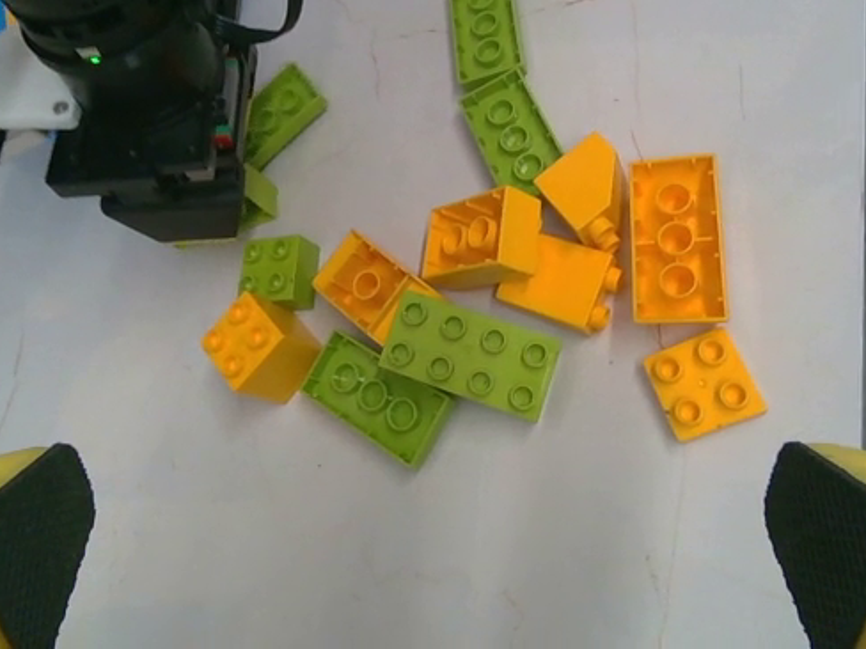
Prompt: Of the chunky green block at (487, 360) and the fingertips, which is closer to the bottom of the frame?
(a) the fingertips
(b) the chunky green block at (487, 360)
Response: a

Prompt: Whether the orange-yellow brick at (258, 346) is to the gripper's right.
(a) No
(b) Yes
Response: a

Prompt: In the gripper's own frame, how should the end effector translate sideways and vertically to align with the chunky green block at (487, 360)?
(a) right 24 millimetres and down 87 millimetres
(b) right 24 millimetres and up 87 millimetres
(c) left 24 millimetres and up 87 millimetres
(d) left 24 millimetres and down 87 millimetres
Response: a

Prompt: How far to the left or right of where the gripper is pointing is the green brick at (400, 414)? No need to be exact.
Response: Left 9 millimetres

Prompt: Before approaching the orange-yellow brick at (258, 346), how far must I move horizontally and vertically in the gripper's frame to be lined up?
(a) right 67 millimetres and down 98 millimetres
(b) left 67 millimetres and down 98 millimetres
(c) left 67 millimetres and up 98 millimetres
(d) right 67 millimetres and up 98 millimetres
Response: b

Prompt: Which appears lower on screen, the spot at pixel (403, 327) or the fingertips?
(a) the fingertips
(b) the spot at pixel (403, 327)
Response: a

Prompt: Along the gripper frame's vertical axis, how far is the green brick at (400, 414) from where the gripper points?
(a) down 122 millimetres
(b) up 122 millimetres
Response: a

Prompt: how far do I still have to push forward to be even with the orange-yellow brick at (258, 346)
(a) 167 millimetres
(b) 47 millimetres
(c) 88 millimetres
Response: a

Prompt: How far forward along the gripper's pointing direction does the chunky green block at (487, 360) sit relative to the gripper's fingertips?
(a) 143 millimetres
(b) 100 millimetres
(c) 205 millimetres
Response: a

